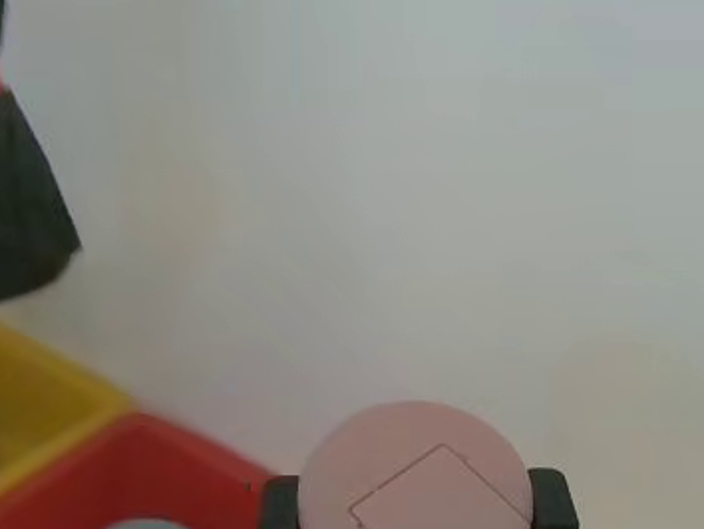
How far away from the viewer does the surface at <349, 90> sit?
Approximately 32.3 cm.
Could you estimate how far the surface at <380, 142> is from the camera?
Approximately 32.4 cm.
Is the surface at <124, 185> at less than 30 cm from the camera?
No.
